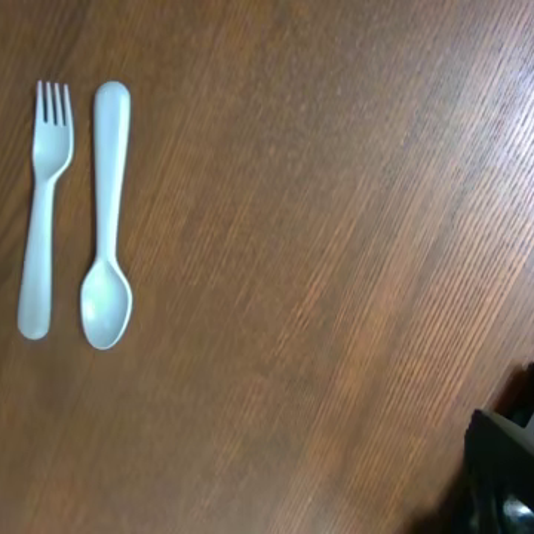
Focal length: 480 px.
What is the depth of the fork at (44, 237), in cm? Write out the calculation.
Real size ~ 16.1 cm
Endpoints: (36, 339), (58, 85)
Size in the image = sqrt((58 - 36)**2 + (339 - 85)**2) = 255 px
Distance = focal length * real size / size in the image = 480 * 16.1 / 255 = 30.3 cm
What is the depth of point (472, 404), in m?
0.289
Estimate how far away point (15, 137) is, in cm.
30.1
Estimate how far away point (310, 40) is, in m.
0.269
